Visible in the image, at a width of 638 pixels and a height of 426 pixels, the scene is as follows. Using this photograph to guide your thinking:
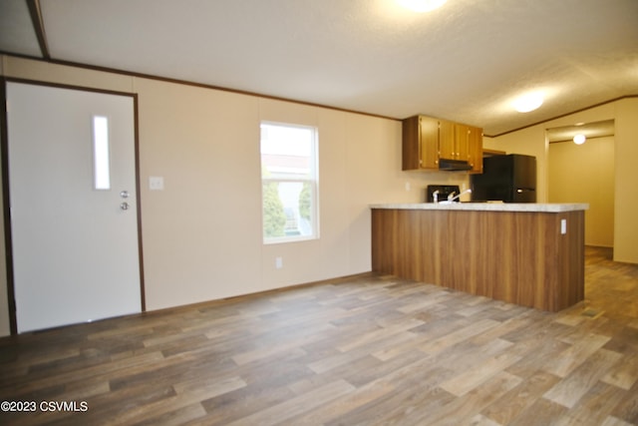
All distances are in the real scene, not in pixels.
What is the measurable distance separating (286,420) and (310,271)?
2.59m

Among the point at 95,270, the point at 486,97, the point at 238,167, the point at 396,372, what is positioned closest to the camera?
the point at 396,372

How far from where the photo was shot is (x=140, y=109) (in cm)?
302

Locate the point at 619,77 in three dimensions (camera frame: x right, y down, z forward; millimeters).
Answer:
(3930, -1773, 4262)

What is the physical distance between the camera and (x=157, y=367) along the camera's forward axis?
2074 mm

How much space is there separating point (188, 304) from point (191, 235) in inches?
27.2

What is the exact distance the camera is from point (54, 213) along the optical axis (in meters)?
2.71

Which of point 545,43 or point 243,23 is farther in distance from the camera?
point 545,43

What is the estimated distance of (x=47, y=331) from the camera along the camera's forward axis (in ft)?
8.77

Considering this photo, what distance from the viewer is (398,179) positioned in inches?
198

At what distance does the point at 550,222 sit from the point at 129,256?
3.84 m

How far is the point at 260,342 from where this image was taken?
7.94ft

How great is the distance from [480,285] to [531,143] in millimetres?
4158

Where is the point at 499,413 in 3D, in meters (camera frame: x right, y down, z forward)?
(0.88, 0.97, 1.58)

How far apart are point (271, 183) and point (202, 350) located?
6.79ft

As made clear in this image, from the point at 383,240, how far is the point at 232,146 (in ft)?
7.94

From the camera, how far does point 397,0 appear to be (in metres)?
2.32

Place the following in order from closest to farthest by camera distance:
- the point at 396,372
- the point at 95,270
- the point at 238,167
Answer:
the point at 396,372 < the point at 95,270 < the point at 238,167

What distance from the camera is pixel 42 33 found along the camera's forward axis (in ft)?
7.56

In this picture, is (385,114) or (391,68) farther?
(385,114)

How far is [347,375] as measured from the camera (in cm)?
194

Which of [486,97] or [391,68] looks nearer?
[391,68]

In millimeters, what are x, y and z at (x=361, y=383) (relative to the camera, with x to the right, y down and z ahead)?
(241, 968, 1852)
